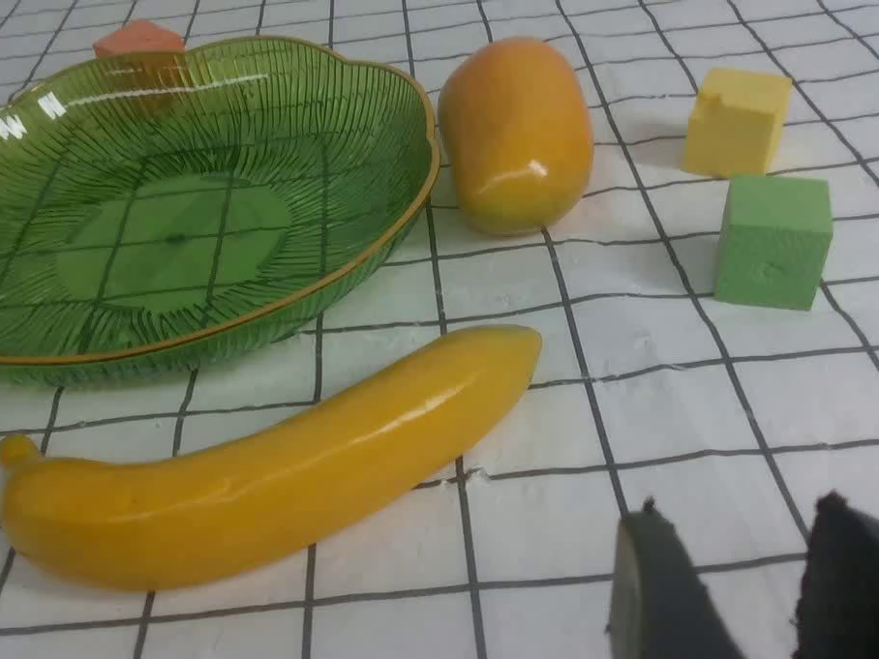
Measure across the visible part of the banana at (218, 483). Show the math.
True size ≈ 15.3 cm
Opposite edges: (7, 534), (506, 415)
Apparent size = √((506 − 7)² + (534 − 415)²) = 513 px
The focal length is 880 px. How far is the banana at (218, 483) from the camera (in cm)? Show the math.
Distance from the camera = focal length × true size / apparent size = 880 × 15.3 / 513 = 26.2 cm
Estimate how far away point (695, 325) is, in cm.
31.8
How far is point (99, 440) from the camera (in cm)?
31.0
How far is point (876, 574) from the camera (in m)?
0.092
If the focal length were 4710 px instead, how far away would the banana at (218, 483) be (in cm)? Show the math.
Distance from the camera = focal length × true size / apparent size = 4710 × 15.3 / 513 = 140.5 cm
